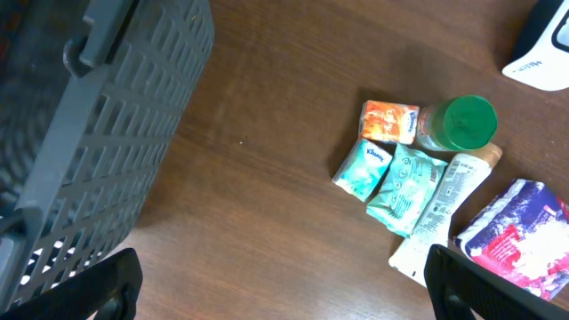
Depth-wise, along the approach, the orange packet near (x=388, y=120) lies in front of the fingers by 31.0 centimeters.
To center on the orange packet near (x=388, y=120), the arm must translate right.
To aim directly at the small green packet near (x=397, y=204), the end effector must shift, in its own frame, down.
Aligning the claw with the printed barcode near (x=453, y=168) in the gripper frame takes 23.1 centimeters right and 11.1 centimeters down.
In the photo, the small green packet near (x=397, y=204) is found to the right of the gripper.
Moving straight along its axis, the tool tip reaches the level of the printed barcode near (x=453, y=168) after 27.9 centimeters.
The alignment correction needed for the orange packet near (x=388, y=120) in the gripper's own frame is 14.0 centimeters right and 5.2 centimeters down.
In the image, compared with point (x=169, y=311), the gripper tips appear higher.
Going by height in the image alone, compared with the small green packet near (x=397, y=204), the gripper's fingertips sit lower.
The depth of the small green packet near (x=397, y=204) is 38.5 centimeters.
